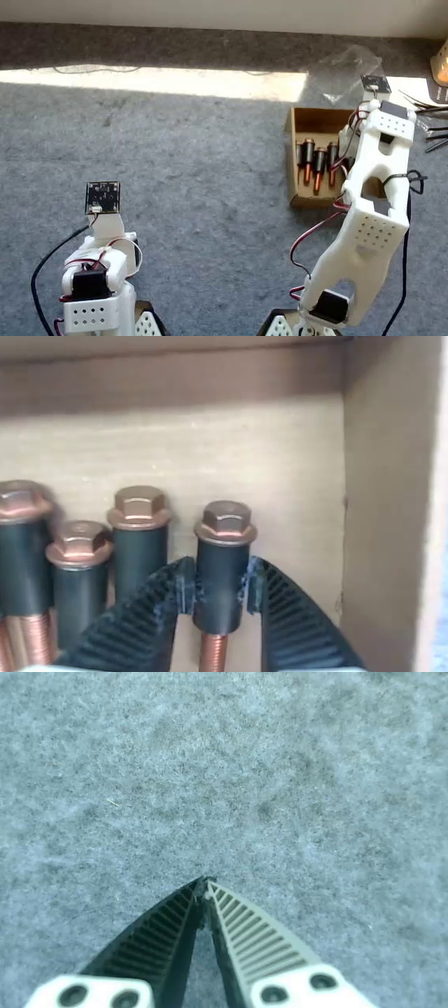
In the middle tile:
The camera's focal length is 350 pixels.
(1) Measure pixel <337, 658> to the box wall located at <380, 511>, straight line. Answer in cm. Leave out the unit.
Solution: 4.6
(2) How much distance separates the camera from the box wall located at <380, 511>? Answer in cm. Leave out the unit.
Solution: 10.6
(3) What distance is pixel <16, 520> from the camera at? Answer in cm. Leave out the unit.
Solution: 11.0
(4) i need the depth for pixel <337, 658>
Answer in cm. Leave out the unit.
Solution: 8.2
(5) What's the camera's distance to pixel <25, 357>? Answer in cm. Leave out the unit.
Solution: 10.4
